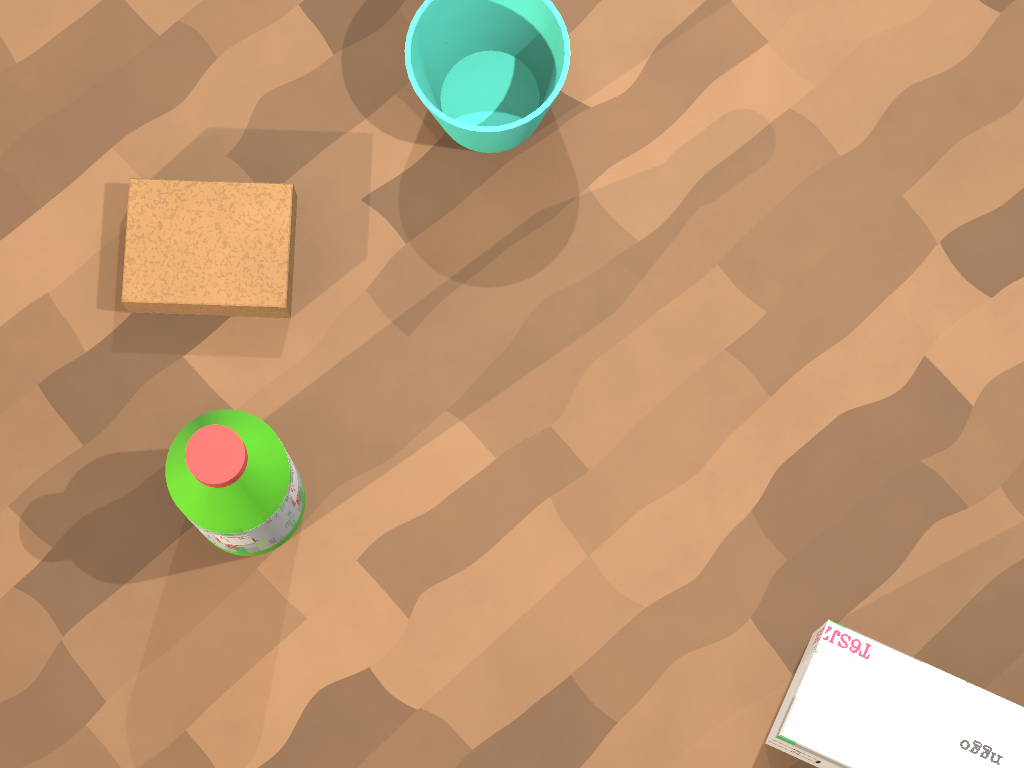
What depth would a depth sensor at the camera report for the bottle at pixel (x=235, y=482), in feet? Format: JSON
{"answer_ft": 4.3}
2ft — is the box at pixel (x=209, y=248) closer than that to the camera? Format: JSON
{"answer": false}
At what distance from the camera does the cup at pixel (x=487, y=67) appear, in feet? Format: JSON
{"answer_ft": 4.9}
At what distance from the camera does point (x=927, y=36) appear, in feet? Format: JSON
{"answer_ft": 4.9}
